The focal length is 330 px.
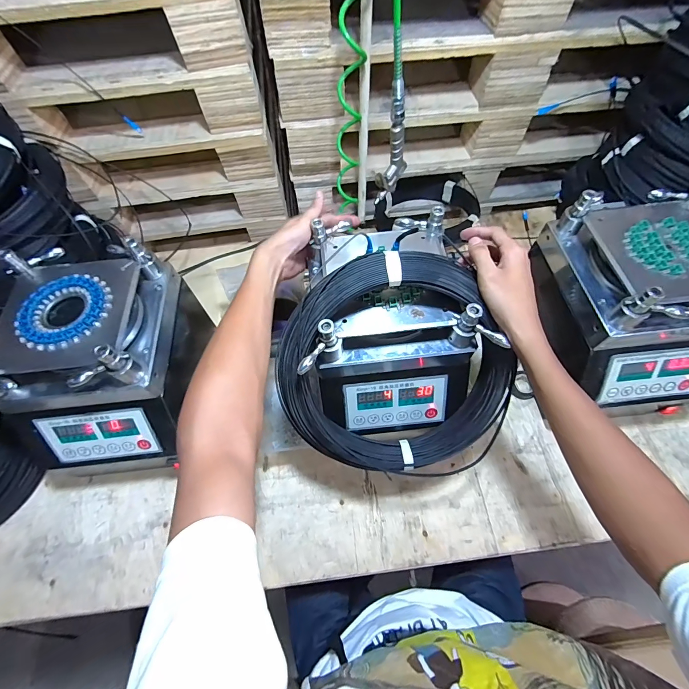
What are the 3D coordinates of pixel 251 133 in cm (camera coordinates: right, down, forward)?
(-20.9, -47.1, 74.5)

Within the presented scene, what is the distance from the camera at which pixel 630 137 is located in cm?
66.3

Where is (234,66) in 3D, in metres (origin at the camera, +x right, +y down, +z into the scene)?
(-0.214, -0.539, 0.646)

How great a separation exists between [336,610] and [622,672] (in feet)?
1.398

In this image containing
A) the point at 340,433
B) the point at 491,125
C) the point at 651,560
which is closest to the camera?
the point at 651,560

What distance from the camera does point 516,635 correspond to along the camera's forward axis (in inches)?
14.06

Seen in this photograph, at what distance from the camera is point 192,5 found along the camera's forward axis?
56.9 cm

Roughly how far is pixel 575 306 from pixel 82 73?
98.8 centimetres

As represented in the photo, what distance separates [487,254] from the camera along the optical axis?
1.314ft

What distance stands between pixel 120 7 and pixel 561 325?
0.986 meters

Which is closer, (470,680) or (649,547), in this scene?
(470,680)

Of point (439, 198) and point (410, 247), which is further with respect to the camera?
point (439, 198)

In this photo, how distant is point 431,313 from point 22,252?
74.4 cm

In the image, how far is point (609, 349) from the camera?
48.6 cm

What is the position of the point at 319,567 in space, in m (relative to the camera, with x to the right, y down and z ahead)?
(-0.040, 0.357, 0.533)

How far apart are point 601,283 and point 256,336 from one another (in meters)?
0.491

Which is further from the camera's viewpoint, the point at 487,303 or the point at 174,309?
the point at 174,309

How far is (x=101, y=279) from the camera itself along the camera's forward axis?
478 millimetres

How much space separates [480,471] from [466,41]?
801mm

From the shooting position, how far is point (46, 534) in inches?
22.37

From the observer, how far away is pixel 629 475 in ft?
1.087

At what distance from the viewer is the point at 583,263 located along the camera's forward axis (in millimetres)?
503

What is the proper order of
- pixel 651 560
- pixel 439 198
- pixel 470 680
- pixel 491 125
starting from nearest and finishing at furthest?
pixel 470 680 < pixel 651 560 < pixel 491 125 < pixel 439 198
